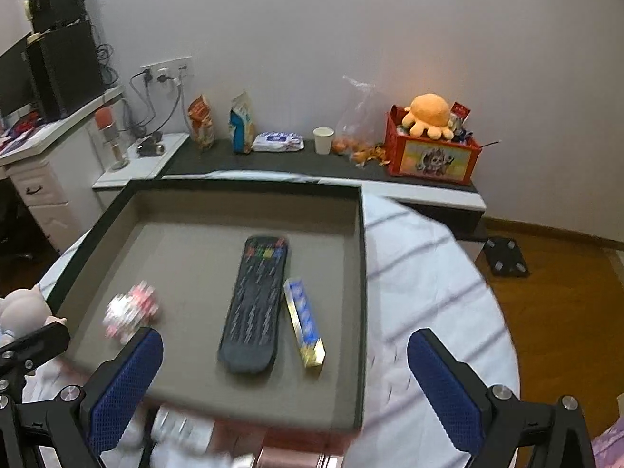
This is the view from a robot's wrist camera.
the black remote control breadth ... 4 centimeters
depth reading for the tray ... 33 centimeters
